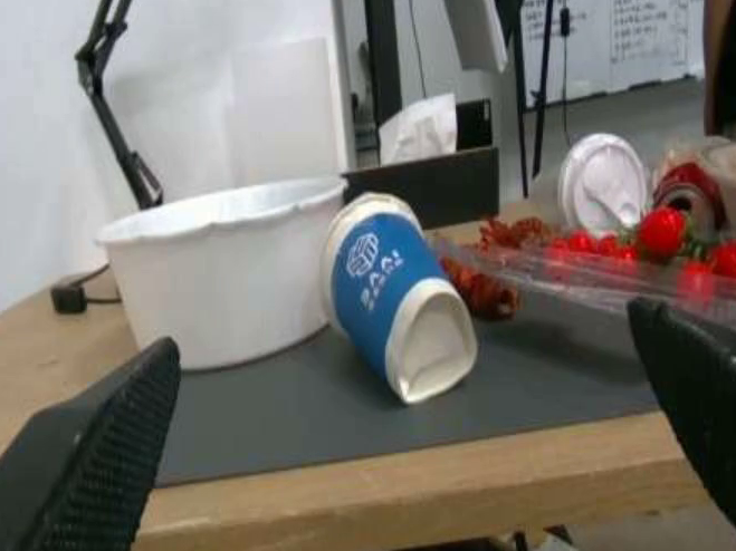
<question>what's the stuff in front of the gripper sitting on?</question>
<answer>it's on a dark grey mat on top of a light wooden table.</answer>
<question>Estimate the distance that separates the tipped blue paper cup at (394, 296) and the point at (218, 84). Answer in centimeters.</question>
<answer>62.1</answer>
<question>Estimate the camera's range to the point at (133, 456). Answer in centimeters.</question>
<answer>9.7</answer>
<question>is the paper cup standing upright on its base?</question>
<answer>no, the cup is tipped over and leaning against the tub.</answer>
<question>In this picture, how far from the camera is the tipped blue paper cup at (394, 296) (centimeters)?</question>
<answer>32.6</answer>
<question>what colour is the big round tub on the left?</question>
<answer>white</answer>
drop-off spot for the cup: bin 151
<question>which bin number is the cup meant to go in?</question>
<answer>bin 151</answer>
